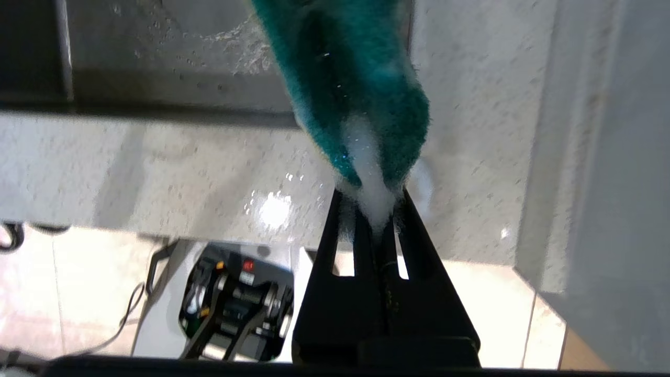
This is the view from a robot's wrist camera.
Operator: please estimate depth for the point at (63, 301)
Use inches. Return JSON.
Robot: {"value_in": 54.8}
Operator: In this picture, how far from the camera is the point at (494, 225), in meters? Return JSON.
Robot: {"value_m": 0.275}
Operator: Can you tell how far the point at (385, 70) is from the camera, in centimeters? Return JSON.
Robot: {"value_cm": 8.3}
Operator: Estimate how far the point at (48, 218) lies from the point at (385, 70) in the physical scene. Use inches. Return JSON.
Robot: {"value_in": 14.7}
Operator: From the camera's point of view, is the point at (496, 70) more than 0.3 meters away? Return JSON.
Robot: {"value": false}
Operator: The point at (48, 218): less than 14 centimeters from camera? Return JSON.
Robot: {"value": false}
